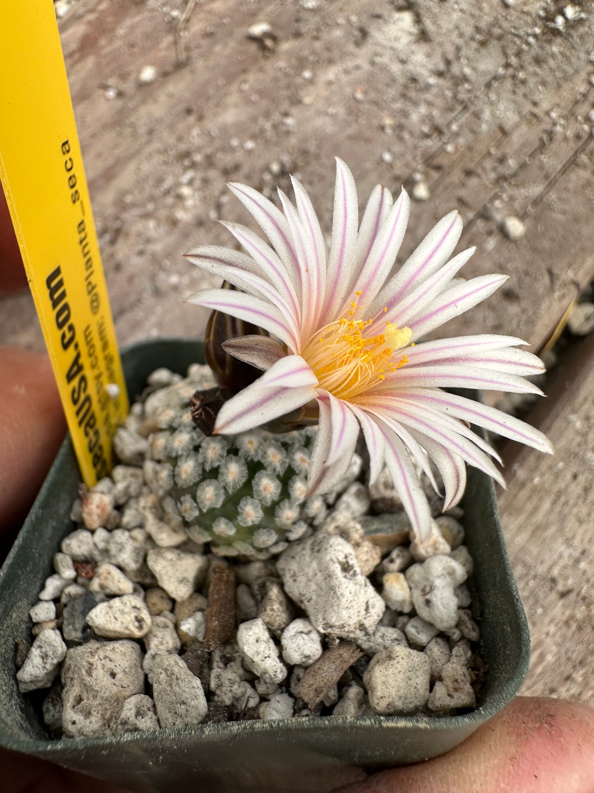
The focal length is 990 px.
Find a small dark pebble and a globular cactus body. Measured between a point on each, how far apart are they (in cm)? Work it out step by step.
Small dark pebble: pixel (79, 617), depth: about 11.9 cm
Globular cactus body: pixel (230, 480), depth: about 11.5 cm
Gap in the image plane: about 2.5 cm
Depth gap = 11.9 - 11.5 = 0.4 cm
Total distance = sqrt(gap in the image plane^2 + depth gap^2) = sqrt(2.5^2 + 0.4^2) = 2.5 cm
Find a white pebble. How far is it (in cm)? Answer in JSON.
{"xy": [176, 693], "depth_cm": 11.1}
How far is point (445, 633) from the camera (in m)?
0.119
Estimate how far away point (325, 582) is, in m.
0.116
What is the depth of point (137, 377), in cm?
14.2
